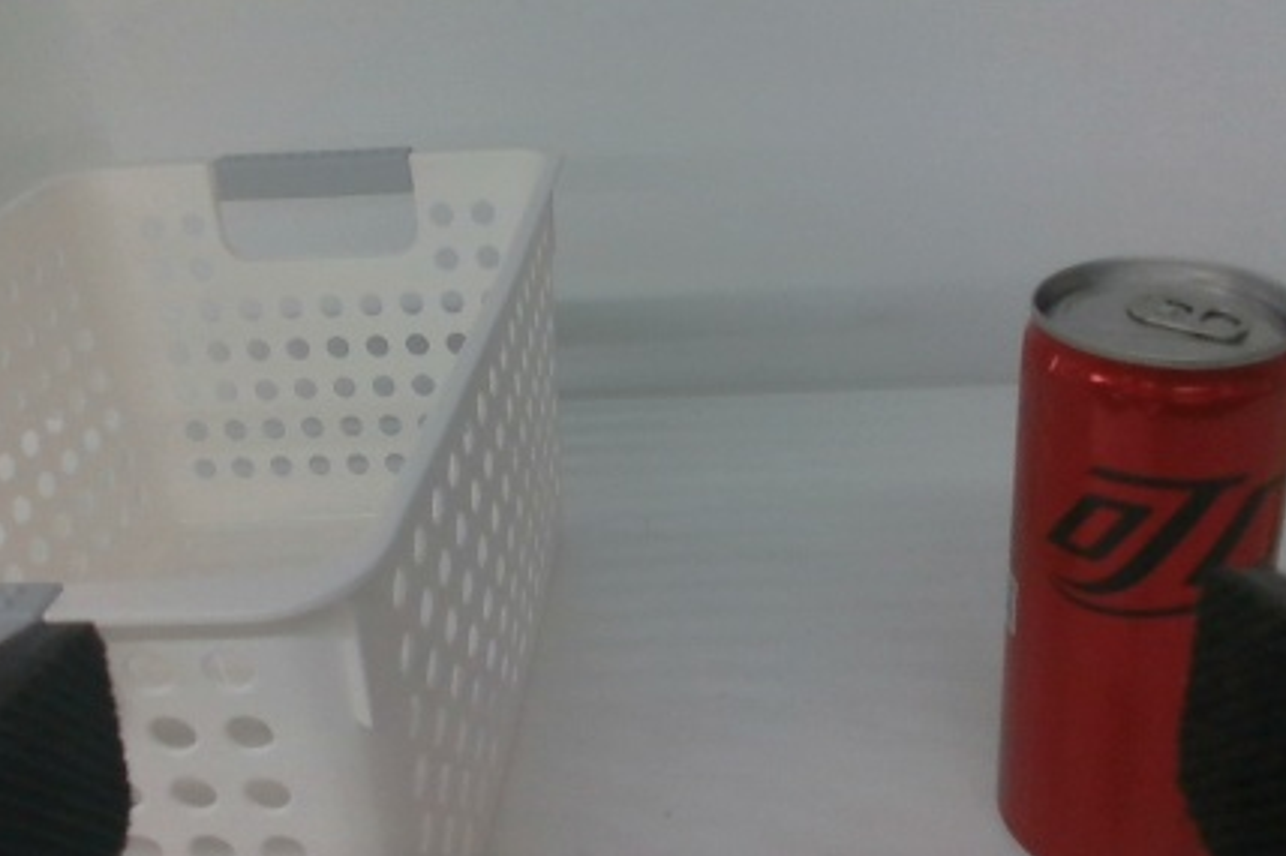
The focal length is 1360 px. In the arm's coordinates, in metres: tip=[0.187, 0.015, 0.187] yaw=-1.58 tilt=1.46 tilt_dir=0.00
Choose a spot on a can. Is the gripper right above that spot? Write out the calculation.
Can: pixel (1152, 572)
Where the gripper would land: below the picture
Error right in the picture ≈ 0.110 m
Error up in the picture ≈ 0.144 m
Picture right, in the arm's axes = (cos(yaw), sin(yaw)) = (cos(-1.58), sin(-1.58)) = (-0.009, -1.000)
Picture up, in the arm's axes = (-sin(yaw), cos(yaw)) = (1.000, -0.009)
Move = error right × picture right + error up × picture up = 0.110 × (-0.009, -1.000) + 0.144 × (1.000, -0.009) = (0.143, -0.111) m
Goal = tip + move = (0.187, 0.015) + (0.143, -0.111) = (0.330, -0.096) m
Distance to move = √(0.143² + (-0.111)²) = 0.181 m
Lined up (within 0.02 m)? 0.181 ≥ 0.02, so no
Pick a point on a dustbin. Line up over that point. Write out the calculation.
Dustbin: pixel (235, 485)
Where the gripper would land: below the picture
Error right in the picture ≈ -0.147 m
Error up in the picture ≈ 0.343 m
Picture right, in the arm's axes = (cos(yaw), sin(yaw)) = (cos(-1.58), sin(-1.58)) = (-0.009, -1.000)
Picture up, in the arm's axes = (-sin(yaw), cos(yaw)) = (1.000, -0.009)
Move = error right × picture right + error up × picture up = -0.147 × (-0.009, -1.000) + 0.343 × (1.000, -0.009) = (0.344, 0.144) m
Goal = tip + move = (0.187, 0.015) + (0.344, 0.144) = (0.531, 0.159) m
Distance to move = √(0.344² + 0.144²) = 0.373 m
Lined up to begin with (within 0.02 m)? 0.373 ≥ 0.02, so no
